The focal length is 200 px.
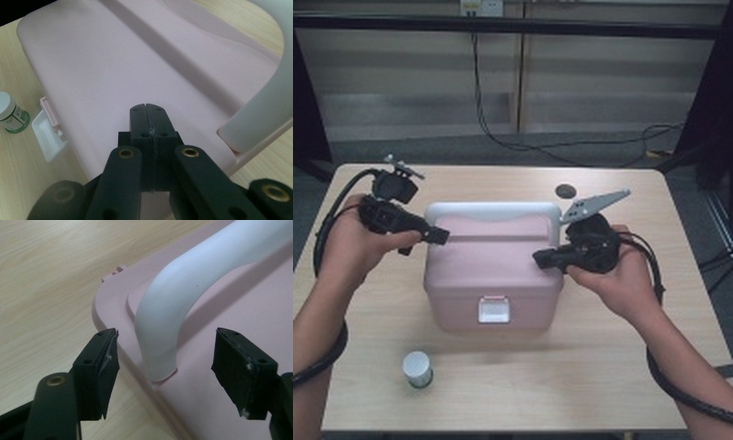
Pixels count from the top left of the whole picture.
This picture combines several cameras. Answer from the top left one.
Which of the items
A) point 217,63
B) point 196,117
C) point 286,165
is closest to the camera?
point 196,117

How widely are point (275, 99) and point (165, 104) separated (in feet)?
0.157

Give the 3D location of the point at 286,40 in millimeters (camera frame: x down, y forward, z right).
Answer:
(-23, 71, 47)

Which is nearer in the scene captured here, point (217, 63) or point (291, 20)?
point (291, 20)

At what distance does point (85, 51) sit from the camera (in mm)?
153

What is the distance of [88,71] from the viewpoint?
0.447 feet

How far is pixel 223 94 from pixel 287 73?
0.117 feet

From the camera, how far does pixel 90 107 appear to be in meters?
0.112

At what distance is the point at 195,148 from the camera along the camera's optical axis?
0.072 metres

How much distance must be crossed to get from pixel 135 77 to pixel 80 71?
0.042 m

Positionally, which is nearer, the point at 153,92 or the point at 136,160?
the point at 136,160

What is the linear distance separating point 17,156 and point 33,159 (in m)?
0.026

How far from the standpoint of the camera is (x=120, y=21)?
0.172m

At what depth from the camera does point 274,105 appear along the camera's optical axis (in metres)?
0.076

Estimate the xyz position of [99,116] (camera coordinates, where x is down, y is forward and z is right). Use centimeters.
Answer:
(0.4, 10.7, -2.6)

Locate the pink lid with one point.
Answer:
(117, 60)

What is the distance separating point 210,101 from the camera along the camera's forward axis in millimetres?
103

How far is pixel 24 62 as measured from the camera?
1.185 ft
